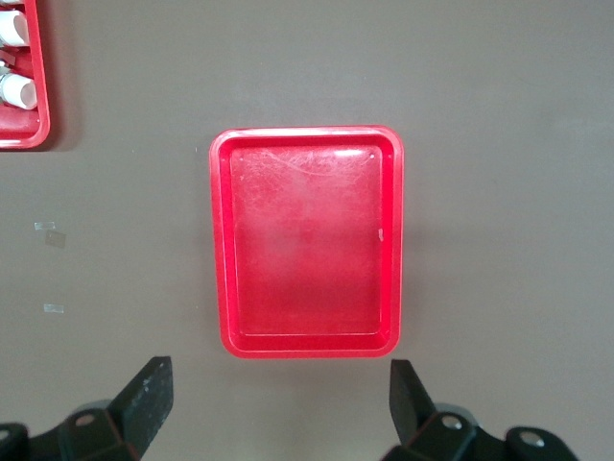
teleop here, will the red tray fit between the pads at 20cm open? Return JSON.
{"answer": false}

Work out how far the red tray is from the camera's viewpoint. I need it in centimetres. Return JSON.
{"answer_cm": 51.4}

